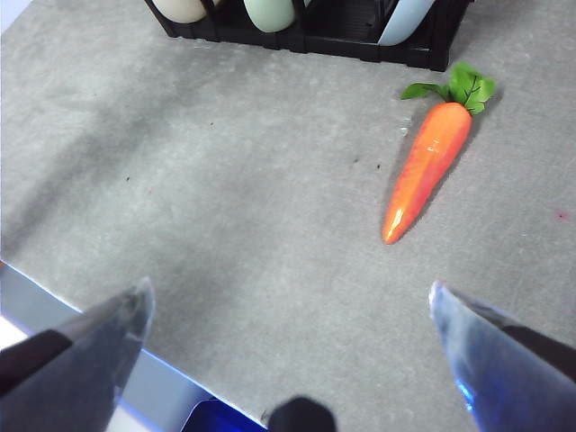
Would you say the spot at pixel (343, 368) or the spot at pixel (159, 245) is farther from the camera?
The spot at pixel (159, 245).
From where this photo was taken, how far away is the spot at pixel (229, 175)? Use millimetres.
Approx. 449 millimetres.
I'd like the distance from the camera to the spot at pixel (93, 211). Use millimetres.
Approx. 485 millimetres.
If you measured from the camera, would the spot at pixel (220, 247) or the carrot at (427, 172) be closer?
The carrot at (427, 172).
